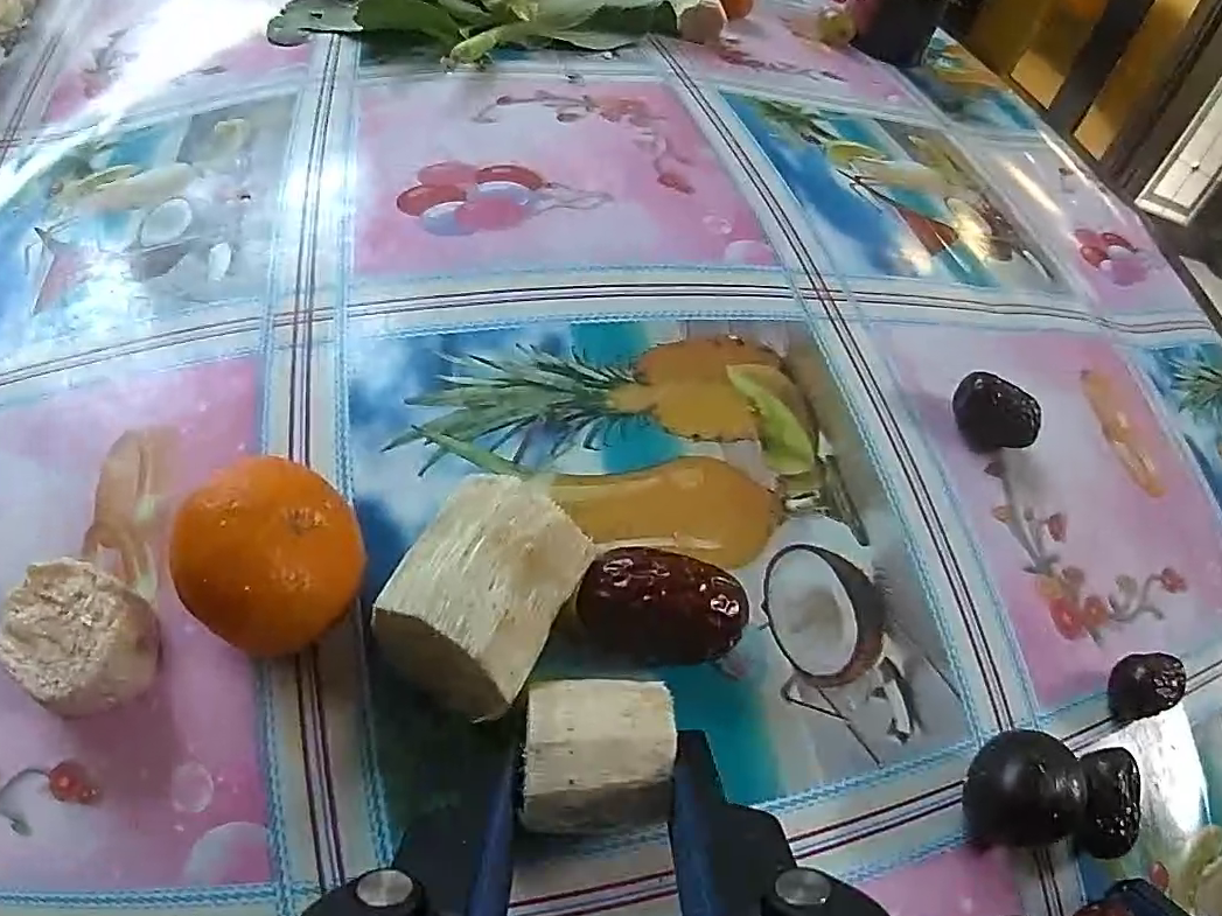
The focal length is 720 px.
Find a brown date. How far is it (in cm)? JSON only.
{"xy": [649, 605], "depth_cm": 13.2}
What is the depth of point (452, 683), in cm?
12.0
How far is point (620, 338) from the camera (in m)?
0.180
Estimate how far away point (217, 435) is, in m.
0.150
